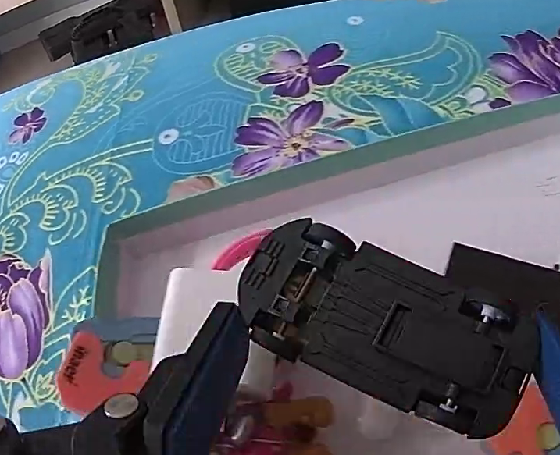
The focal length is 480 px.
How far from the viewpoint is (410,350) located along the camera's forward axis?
0.10m

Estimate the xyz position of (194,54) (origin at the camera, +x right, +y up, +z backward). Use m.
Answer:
(-0.076, 0.142, -0.379)

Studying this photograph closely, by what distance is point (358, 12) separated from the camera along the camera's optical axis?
36.5 cm

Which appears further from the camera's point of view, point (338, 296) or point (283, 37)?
point (283, 37)

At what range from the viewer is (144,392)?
0.09 meters

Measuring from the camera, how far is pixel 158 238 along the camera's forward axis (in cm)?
26.1

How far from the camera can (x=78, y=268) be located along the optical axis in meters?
0.28

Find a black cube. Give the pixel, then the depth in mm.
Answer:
(503,274), 178 mm

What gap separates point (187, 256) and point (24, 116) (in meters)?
0.25

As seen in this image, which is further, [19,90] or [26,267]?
[19,90]

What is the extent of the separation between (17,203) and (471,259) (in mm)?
311

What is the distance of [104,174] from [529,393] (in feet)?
0.94

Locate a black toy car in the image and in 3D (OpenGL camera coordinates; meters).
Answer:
[386,321], at (0.024, -0.022, -0.106)

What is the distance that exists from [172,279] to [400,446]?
0.11 m

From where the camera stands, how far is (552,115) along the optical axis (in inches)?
9.42

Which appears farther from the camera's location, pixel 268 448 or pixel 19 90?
pixel 19 90

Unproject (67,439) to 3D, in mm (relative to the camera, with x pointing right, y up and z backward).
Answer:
(-42, -40, -78)

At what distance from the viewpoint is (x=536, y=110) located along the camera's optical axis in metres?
0.24

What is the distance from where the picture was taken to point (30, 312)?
26.5 centimetres
